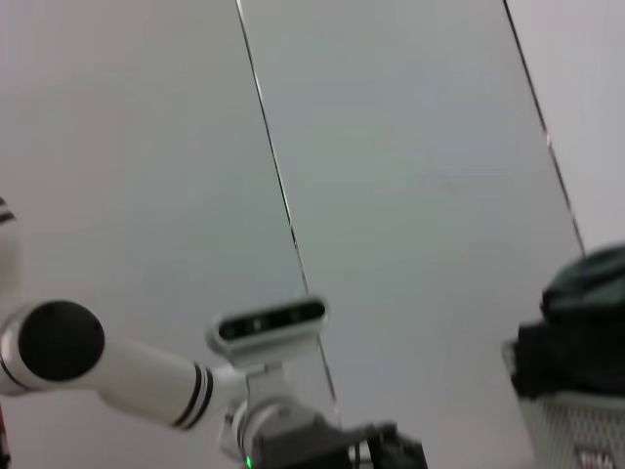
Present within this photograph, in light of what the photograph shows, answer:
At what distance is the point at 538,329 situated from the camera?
0.542m

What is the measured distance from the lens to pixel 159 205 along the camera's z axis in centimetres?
78.1

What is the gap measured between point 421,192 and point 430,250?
3.28 inches

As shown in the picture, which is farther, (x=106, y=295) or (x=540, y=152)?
(x=540, y=152)

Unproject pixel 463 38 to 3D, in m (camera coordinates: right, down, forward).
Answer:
(0.214, -0.293, 0.884)

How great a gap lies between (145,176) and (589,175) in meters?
0.599

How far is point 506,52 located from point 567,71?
0.106 meters

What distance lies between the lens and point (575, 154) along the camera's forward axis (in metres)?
0.835

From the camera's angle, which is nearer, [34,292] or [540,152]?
[34,292]

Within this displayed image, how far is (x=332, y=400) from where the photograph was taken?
795mm

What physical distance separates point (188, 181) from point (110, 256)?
0.457 feet

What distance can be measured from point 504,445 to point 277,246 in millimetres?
408

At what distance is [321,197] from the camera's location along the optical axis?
32.38 inches

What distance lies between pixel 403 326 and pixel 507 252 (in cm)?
18.5

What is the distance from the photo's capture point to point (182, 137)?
31.32 inches

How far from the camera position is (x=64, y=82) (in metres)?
0.772

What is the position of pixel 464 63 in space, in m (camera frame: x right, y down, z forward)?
(0.215, -0.256, 0.878)

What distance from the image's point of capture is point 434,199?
0.844 metres

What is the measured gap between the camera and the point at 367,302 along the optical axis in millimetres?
813

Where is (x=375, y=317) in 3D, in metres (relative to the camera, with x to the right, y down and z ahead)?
(0.078, 0.111, 0.812)
